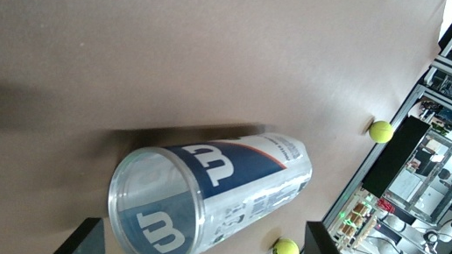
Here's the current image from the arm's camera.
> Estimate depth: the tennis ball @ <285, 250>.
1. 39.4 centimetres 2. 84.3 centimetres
2
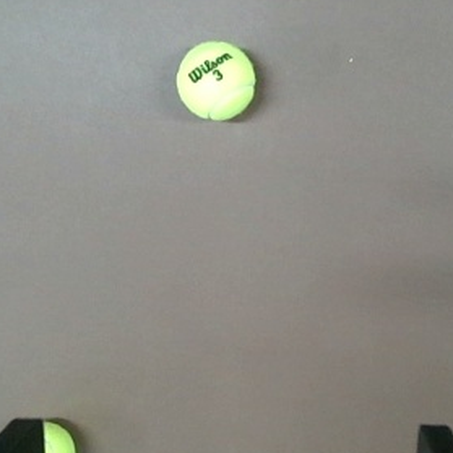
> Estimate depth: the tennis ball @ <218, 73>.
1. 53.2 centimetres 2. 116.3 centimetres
1
